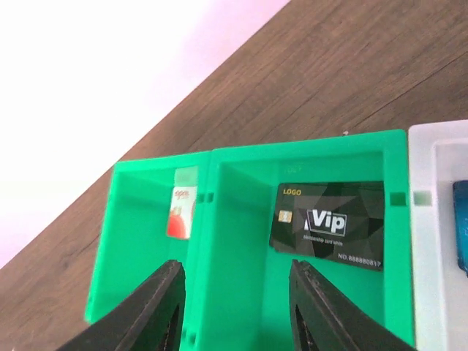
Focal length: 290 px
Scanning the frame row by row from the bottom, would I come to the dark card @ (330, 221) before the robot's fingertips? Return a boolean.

false

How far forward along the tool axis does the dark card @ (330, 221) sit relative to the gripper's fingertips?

10.7 cm

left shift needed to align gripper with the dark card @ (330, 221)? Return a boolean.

false

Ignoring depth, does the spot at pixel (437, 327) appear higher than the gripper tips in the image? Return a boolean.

false

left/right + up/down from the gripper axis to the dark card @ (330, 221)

right 7.0 cm; down 4.9 cm

